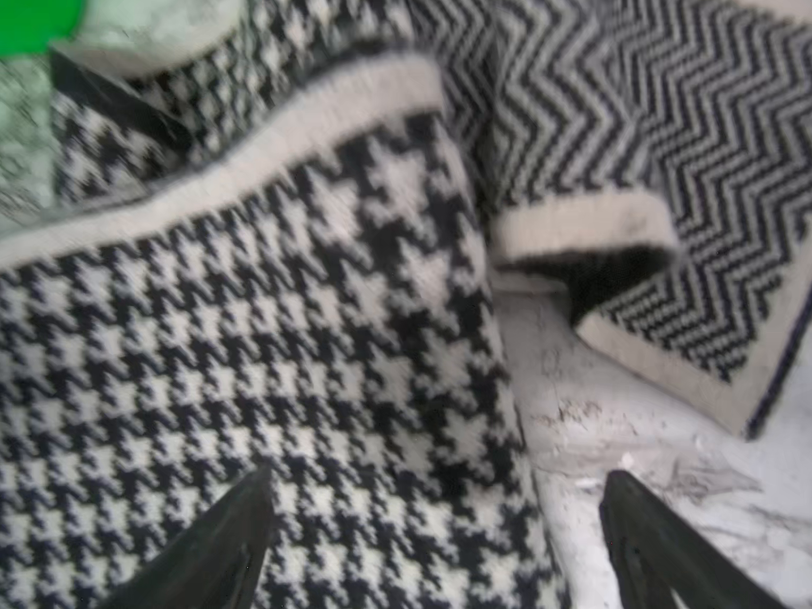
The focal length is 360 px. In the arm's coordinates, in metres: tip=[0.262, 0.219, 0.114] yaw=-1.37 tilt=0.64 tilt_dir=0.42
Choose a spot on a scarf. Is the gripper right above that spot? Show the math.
Scarf: pixel (190, 362)
Going straight down, the gripper lands at: (445, 456)
Gap right in the image ≈ -0.122 m
Gap up in the image ≈ 0.030 m
Image right, in the arm's axes = (cos(yaw), sin(yaw)) = (cos(-1.37), sin(-1.37)) = (0.199, -0.980)
Image up, in the arm's axes = (-sin(yaw), cos(yaw)) = (0.980, 0.199)
Move = gap right · image right + gap up · image up = -0.122 · (0.199, -0.980) + 0.030 · (0.980, 0.199) = (0.005, 0.126) m
New position = tip + move = (0.262, 0.219) + (0.005, 0.126) = (0.267, 0.345) m
Distance to move = √(0.005² + 0.126²) = 0.126 m
Lined up (within 0.02 m)? 0.126 ≥ 0.02, so no
